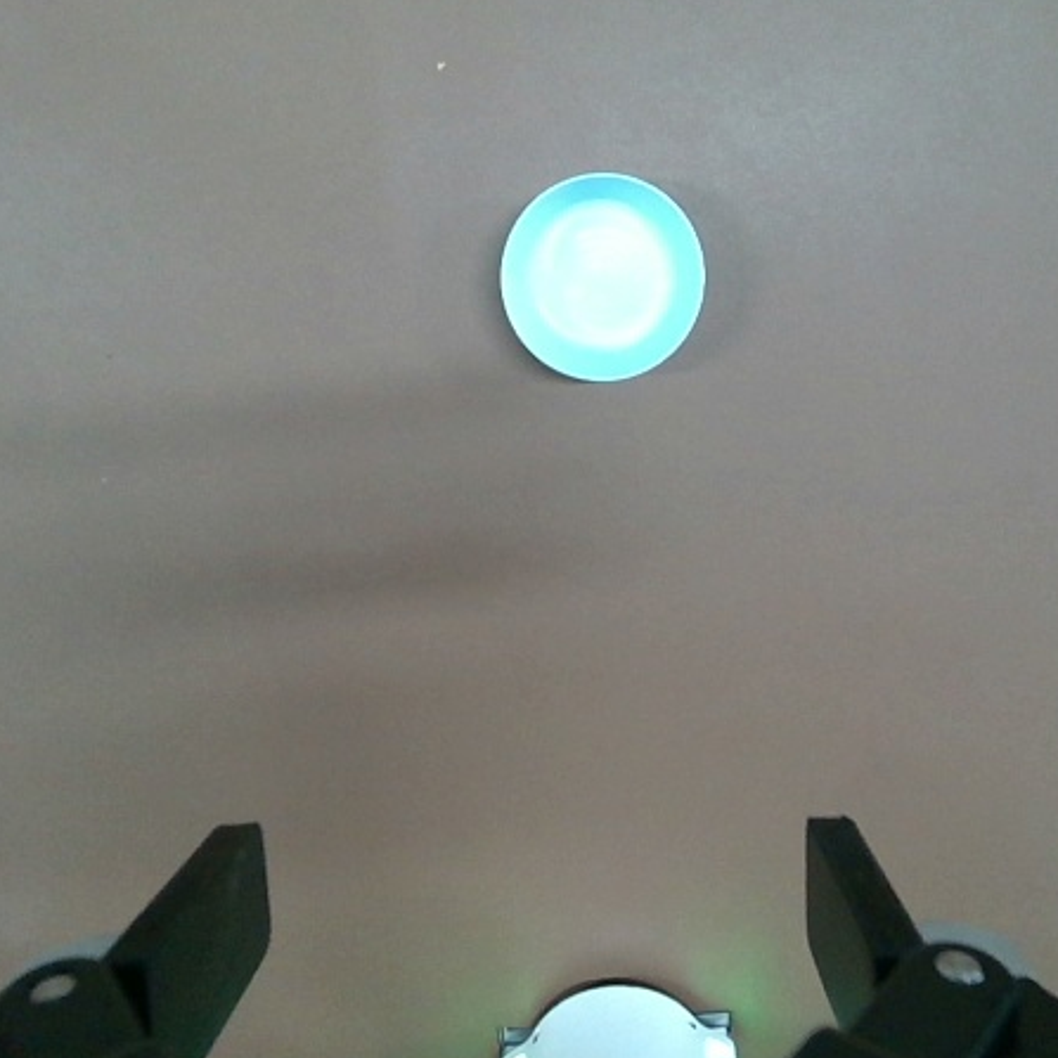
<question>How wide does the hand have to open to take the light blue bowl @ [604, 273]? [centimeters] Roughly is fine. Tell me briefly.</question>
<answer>12 cm, roughly.</answer>
